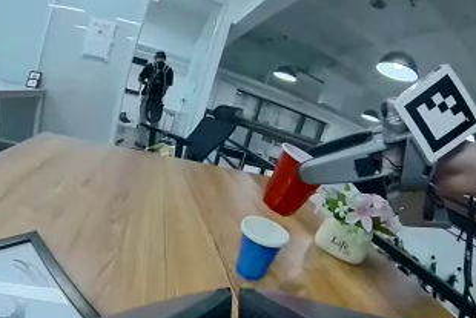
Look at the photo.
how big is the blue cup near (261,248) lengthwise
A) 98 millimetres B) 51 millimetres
A
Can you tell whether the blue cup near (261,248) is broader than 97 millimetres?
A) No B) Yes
A
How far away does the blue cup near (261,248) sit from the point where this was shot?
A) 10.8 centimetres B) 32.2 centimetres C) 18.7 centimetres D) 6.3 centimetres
B
